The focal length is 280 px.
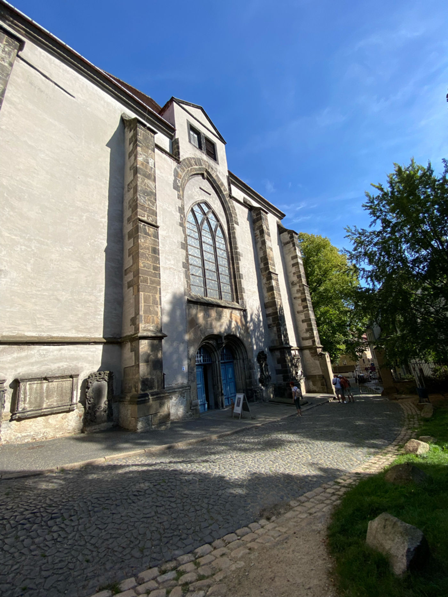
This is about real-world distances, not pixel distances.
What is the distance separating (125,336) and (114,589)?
6728mm

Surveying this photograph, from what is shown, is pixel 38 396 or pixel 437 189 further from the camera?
pixel 437 189

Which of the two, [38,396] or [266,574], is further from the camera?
[38,396]

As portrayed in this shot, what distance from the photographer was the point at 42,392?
22.2 ft

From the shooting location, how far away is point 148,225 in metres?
9.35

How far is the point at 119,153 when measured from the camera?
10.5m

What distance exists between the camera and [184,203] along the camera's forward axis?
12844mm

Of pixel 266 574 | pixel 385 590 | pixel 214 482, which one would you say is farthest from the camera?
pixel 214 482

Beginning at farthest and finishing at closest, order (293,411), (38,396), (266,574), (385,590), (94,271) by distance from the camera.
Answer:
(293,411)
(94,271)
(38,396)
(266,574)
(385,590)

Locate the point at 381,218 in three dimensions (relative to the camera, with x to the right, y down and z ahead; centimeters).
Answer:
(693, -353, 1212)

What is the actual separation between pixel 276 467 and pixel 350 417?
5.43m

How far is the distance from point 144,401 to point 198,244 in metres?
7.59

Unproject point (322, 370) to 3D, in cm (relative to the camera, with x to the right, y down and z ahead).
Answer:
(569, 420, 1603)

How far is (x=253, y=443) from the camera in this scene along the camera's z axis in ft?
20.7

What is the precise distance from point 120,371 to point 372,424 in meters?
7.55

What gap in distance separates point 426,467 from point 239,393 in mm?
7807

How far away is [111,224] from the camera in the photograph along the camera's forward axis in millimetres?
9492

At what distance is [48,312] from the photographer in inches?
292

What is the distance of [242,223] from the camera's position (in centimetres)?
1641

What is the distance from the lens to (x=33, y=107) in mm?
8508

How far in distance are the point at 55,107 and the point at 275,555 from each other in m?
12.4

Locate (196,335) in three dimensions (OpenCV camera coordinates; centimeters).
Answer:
(-105, 145, 1072)

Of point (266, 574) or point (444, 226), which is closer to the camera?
point (266, 574)
